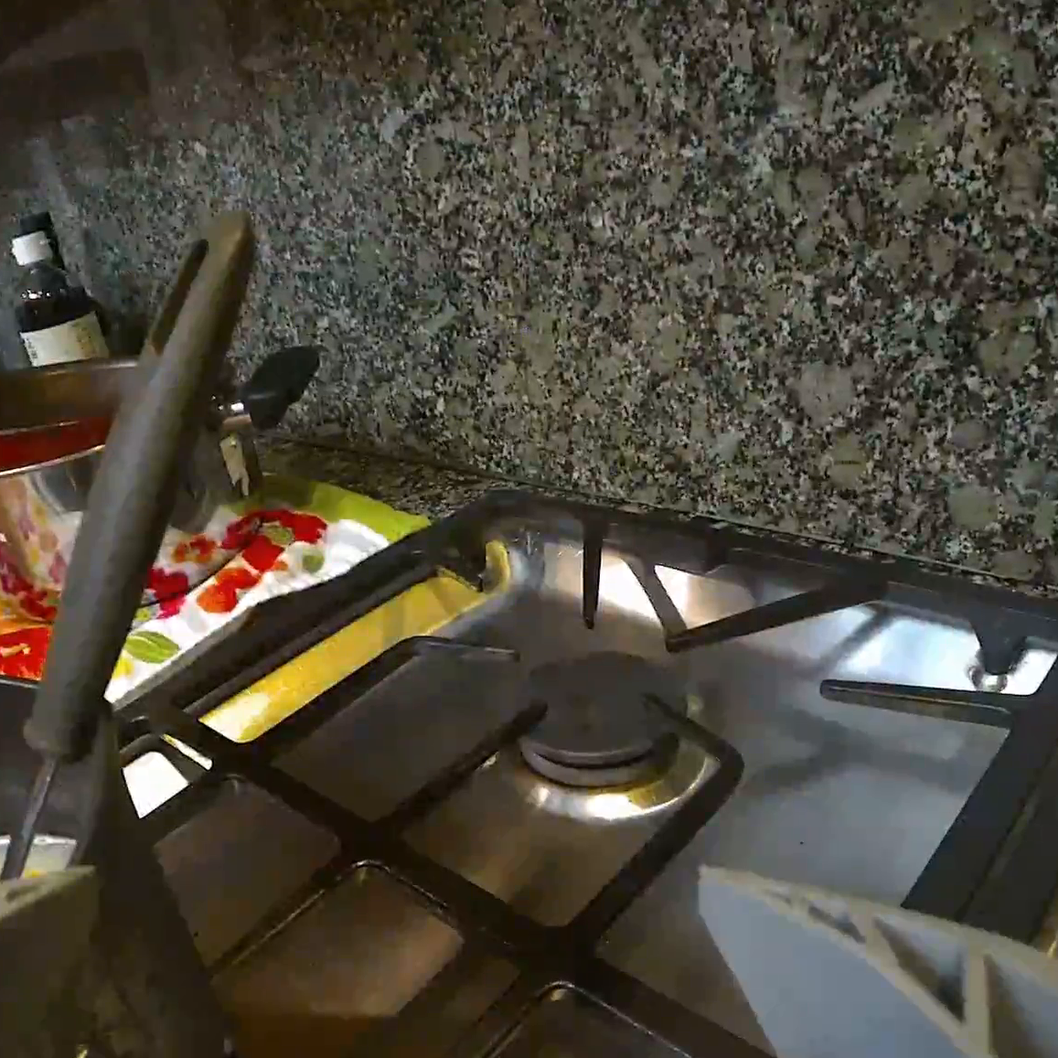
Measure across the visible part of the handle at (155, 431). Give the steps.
Physical span ≈ 12.3 cm
Opposite edges: (41, 754), (234, 211)
Apparent span = sqrt((234 - 41)^2 + (754 - 211)^2) = 576 px
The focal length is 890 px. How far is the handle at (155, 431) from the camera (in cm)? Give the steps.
Depth = focal length * physical span / apparent span = 890 * 12.3 / 576 = 19.0 cm
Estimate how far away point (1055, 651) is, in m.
0.311
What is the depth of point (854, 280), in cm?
37.0
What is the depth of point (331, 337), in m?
0.643
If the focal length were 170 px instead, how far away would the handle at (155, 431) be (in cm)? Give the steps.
Depth = focal length * physical span / apparent span = 170 * 12.3 / 576 = 3.6 cm
